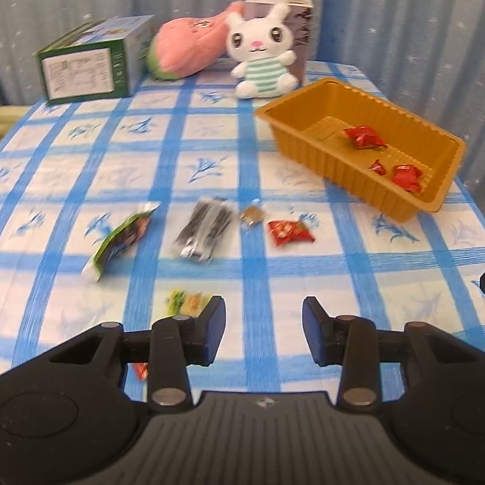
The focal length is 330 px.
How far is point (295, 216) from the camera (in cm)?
40.0
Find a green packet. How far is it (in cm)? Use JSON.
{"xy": [121, 238], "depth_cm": 32.3}
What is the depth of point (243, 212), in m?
0.383
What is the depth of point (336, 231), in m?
0.388
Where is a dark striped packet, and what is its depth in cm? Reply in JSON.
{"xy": [204, 232], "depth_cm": 34.3}
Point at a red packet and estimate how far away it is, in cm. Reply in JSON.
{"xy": [288, 233], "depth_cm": 35.9}
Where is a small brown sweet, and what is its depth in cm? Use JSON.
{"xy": [252, 214], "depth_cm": 38.1}
